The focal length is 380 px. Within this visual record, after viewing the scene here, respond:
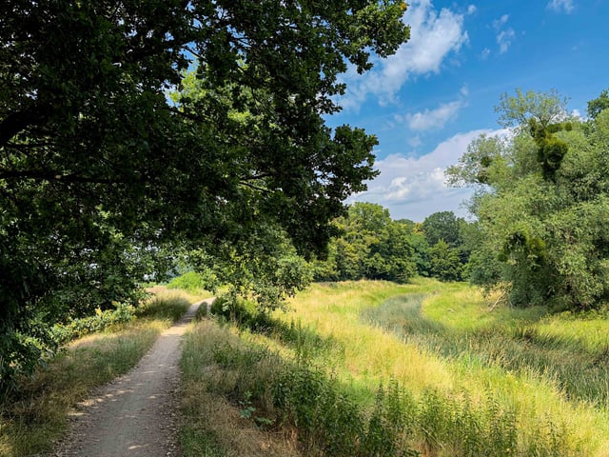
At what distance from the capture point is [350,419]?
20.5 feet

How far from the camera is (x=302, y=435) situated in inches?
246

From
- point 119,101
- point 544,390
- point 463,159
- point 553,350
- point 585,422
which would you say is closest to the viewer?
point 119,101

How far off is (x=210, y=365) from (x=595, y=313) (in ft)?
70.5

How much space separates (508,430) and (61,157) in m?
8.89

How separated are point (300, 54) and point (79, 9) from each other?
9.97 feet

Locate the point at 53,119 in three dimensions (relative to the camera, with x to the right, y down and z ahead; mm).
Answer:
(-2522, -1097, 3821)

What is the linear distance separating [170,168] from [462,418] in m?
6.71

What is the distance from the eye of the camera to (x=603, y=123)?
22.6m

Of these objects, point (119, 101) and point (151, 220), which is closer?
point (119, 101)

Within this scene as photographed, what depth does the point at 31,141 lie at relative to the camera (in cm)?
662

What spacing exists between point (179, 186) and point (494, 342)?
15.5m

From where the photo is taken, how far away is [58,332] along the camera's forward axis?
456 inches

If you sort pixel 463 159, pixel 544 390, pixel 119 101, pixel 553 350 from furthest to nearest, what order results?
pixel 463 159
pixel 553 350
pixel 544 390
pixel 119 101

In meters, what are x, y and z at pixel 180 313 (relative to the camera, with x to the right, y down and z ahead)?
(-7.15, 4.90, 21.80)

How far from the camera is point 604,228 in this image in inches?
780

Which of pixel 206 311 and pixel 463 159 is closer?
pixel 206 311

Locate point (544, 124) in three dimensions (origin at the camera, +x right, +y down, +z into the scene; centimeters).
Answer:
(1729, -751, 2689)

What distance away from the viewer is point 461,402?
8.34 meters

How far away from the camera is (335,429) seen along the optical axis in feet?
19.8

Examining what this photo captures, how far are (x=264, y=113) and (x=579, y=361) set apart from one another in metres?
14.3

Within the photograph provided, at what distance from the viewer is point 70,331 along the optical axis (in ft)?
43.6

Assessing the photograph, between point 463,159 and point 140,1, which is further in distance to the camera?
point 463,159
